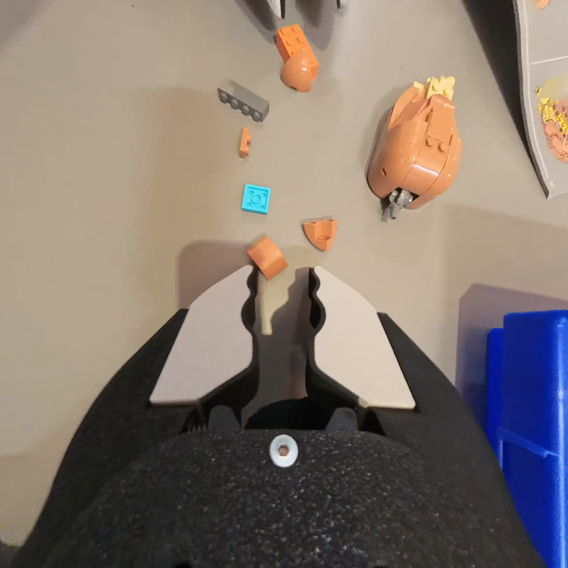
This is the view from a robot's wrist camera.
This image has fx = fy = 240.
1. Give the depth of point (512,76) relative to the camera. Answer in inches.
roughly 7.5 in
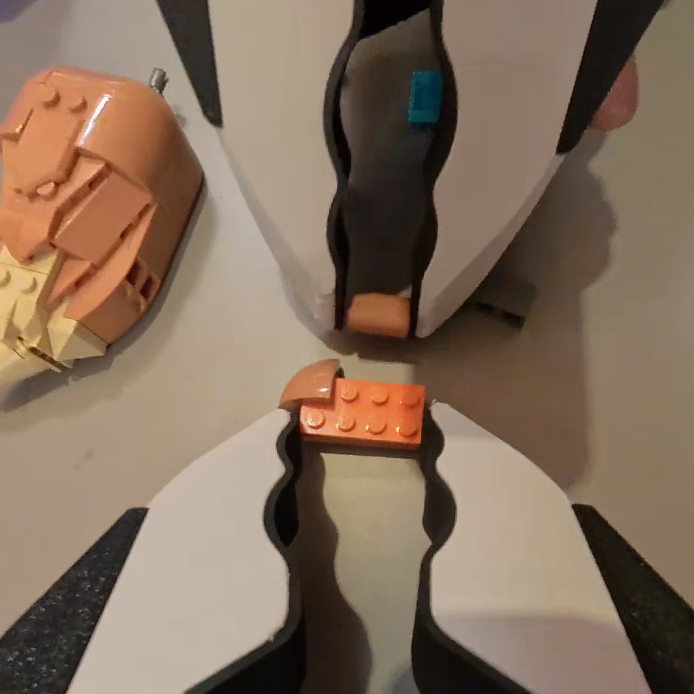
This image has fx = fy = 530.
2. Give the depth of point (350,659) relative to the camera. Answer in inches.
roughly 4.8 in
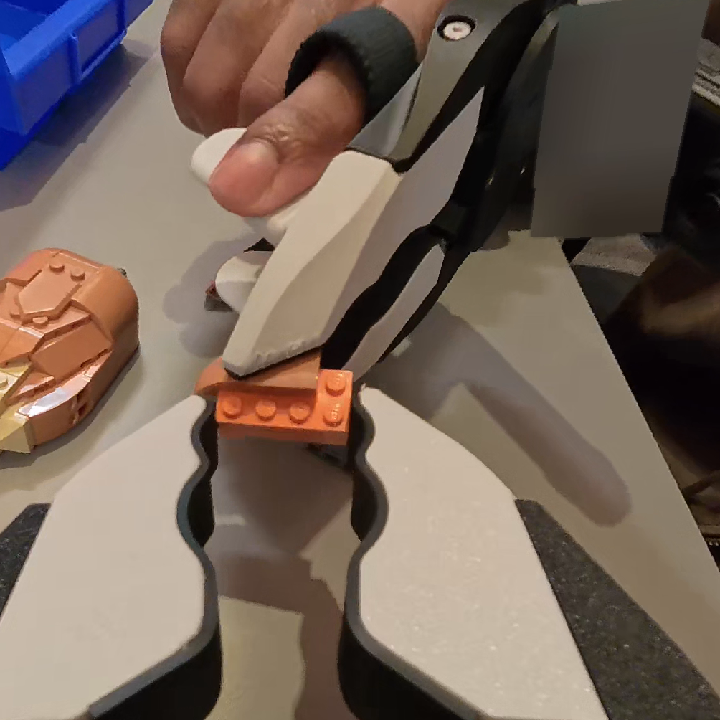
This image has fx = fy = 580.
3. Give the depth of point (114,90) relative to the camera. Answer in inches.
roughly 14.5 in
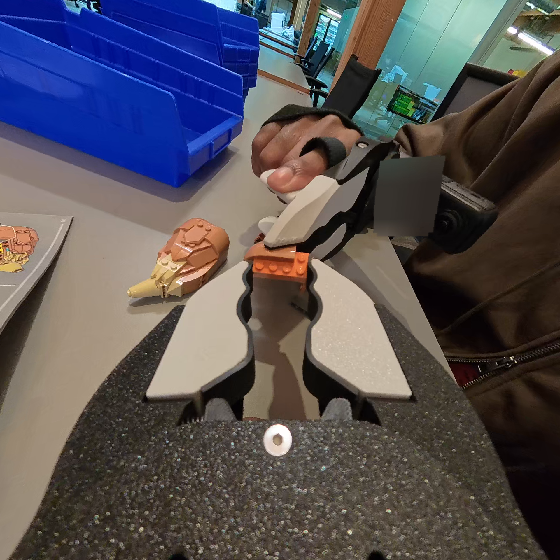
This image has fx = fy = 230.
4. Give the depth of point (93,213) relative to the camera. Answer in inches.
roughly 9.1 in
